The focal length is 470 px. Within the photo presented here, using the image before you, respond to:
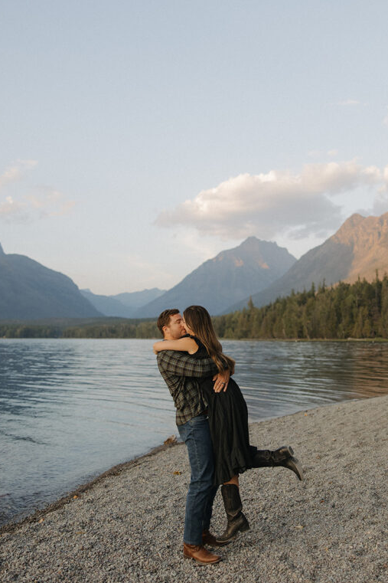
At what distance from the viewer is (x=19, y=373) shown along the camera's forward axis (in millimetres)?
60236

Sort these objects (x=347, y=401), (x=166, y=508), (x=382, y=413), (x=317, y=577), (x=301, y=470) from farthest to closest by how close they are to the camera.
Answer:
1. (x=347, y=401)
2. (x=382, y=413)
3. (x=166, y=508)
4. (x=301, y=470)
5. (x=317, y=577)

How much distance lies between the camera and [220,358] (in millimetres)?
6567

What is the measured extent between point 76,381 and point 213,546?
148ft

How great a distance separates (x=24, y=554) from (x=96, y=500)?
3162 millimetres

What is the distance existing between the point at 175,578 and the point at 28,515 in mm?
6272

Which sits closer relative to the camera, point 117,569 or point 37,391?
point 117,569

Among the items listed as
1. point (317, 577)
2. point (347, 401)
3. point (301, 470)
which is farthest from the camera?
point (347, 401)

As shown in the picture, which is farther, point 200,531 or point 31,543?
point 31,543

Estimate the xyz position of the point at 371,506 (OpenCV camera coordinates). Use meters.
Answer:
(3.32, 4.05, 8.57)

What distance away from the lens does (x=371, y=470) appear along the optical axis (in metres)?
11.1

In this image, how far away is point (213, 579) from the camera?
6.20 meters

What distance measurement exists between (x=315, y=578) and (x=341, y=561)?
62 cm

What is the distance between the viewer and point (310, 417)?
20831 mm

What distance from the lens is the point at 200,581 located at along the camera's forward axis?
6167mm

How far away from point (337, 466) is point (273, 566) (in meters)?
5.85

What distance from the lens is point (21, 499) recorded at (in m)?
12.7

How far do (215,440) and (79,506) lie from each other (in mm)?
5531

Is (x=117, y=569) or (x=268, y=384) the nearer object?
(x=117, y=569)

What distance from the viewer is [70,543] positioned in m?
7.99

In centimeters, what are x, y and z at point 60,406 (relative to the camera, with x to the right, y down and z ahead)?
(-905, 793, 3200)

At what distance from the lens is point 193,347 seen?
21.5 ft

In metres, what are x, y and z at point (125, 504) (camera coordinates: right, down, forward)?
(-1.48, 4.63, 10.07)
